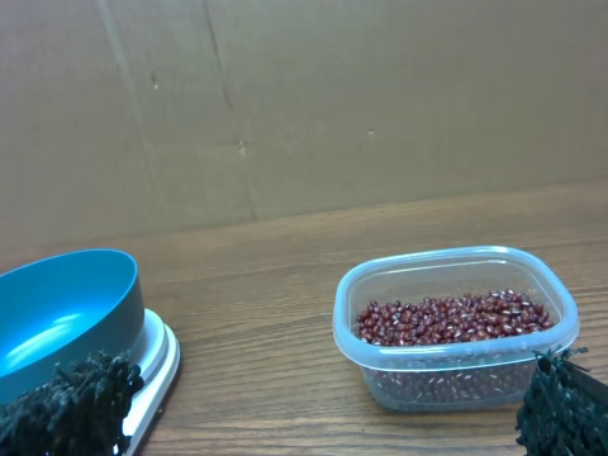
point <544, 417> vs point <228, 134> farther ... point <228, 134>
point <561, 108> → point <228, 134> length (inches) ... 18.5
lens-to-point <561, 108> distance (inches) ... 21.2
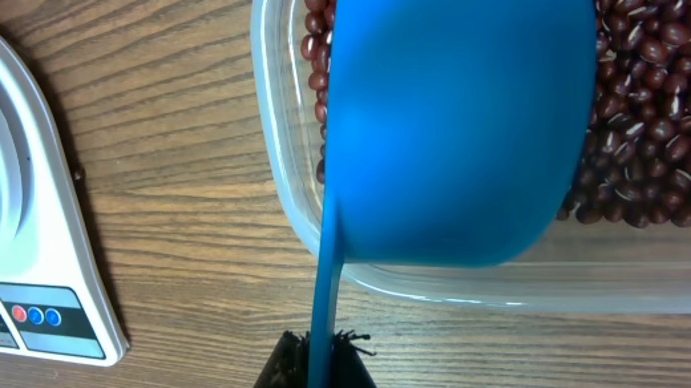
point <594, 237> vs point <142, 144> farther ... point <142, 144>
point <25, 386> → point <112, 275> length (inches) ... 6.0
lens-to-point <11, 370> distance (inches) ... 12.2
